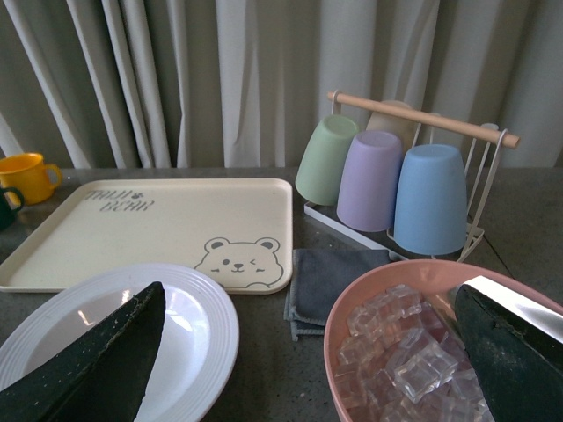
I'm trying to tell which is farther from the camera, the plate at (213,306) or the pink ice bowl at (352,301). The plate.
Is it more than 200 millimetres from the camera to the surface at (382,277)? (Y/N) Y.
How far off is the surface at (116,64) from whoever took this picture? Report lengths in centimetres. ~59.9 centimetres.
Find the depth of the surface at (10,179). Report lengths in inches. ~22.0 inches.
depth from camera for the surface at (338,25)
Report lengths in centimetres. ~53.7 centimetres.
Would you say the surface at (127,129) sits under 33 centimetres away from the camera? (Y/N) N.
